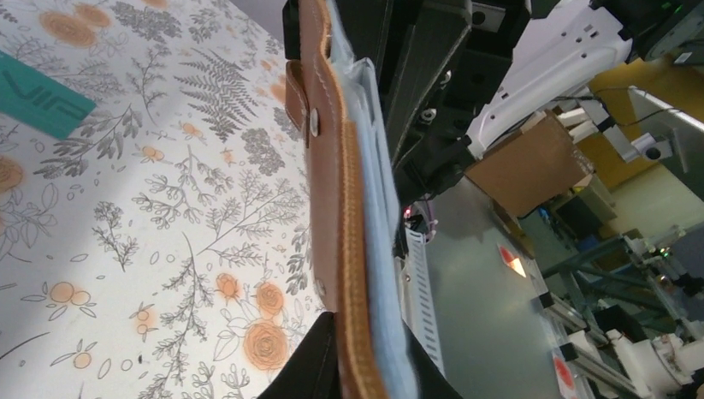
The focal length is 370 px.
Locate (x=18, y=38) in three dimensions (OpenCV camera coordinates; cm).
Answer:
(-26.5, -12.7, 29.3)

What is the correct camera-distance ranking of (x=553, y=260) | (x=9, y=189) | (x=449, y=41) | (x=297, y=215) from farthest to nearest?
(x=553, y=260), (x=297, y=215), (x=9, y=189), (x=449, y=41)

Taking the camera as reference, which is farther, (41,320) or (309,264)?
(309,264)

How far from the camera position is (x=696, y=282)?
2992 mm

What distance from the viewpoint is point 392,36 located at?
146mm

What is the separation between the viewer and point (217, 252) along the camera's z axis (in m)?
0.309

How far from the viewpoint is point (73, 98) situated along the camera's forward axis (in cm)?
29.7

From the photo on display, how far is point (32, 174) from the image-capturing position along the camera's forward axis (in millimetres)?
244

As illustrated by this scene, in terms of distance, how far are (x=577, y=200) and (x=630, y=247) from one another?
2.812 metres

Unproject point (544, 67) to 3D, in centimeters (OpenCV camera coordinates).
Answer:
(21.3, -14.6, 40.6)

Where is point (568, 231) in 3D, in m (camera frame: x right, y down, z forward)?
(3.058, 0.454, 5.179)

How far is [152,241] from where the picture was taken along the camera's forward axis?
0.275m

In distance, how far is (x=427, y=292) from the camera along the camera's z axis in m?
0.488

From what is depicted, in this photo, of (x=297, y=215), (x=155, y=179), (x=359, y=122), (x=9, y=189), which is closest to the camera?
(x=359, y=122)

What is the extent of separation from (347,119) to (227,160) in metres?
0.321

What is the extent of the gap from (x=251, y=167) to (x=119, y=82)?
0.462ft

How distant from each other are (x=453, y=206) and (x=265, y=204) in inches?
18.18

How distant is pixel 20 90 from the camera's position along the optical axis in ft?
0.887

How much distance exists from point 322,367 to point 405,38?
11.3cm

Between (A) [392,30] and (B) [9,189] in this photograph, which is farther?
(B) [9,189]

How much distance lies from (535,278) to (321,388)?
0.889 metres

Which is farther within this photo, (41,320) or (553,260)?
(553,260)

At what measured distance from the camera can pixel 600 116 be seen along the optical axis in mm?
760
